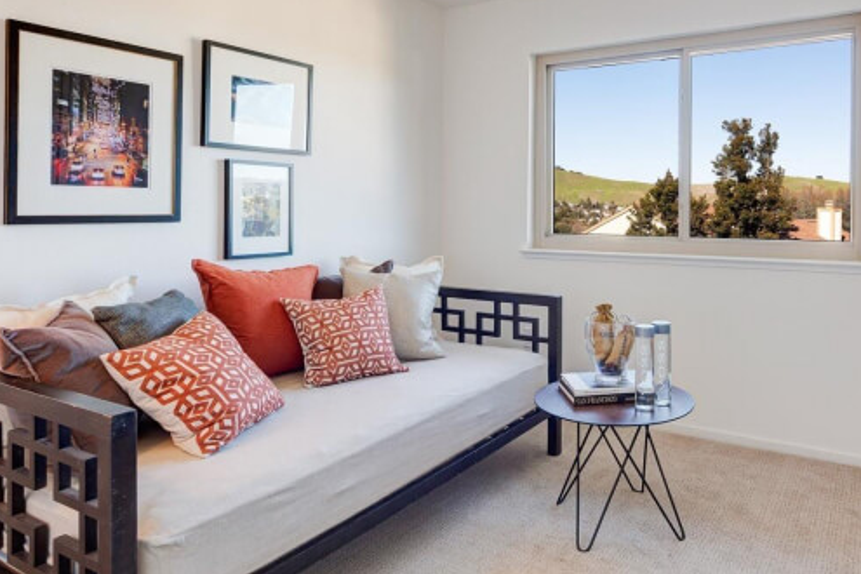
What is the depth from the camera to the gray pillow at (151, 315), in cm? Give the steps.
Edge pixels: (103, 329), (198, 306)
True size parallel to the image plane ≈ 31.3 cm
Size in pixels = √((198 - 103)² + (329 - 306)²) = 98 px
Focal length ≈ 690 px
Depth = focal length · true size / size in pixels = 690 · 31.3 / 98 = 220.4 cm
